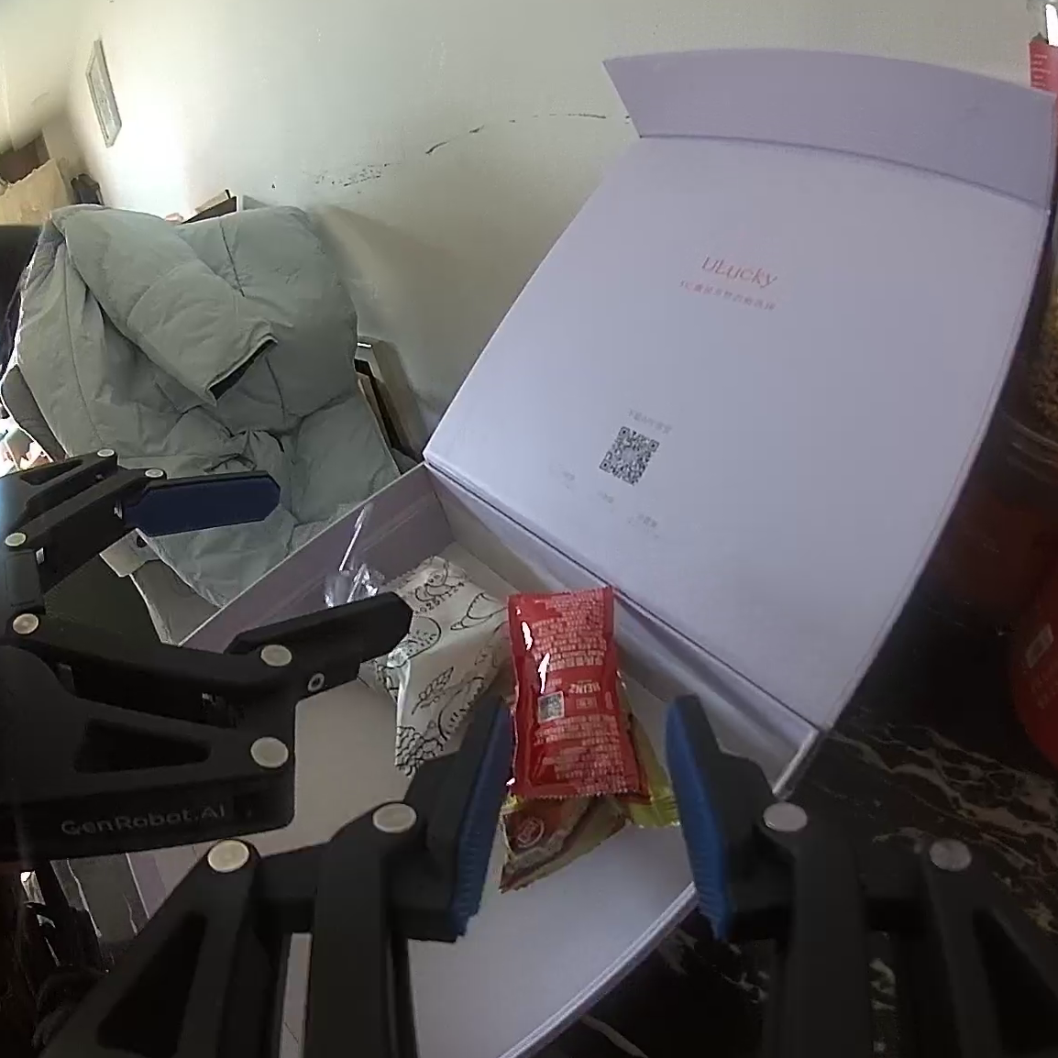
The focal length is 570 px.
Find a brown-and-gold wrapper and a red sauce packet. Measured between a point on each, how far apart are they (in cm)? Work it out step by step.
Brown-and-gold wrapper: pixel (556, 833), depth: about 16.5 cm
Red sauce packet: pixel (569, 700), depth: about 17.2 cm
Offset across the image: about 4.4 cm
Depth offset = 17.2 - 16.5 = 0.7 cm
Total distance = sqrt(offset across the image^2 + depth offset^2) = sqrt(4.4^2 + 0.7^2) = 4.5 cm
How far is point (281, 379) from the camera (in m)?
0.650
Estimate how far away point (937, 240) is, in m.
0.158
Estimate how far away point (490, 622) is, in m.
0.213
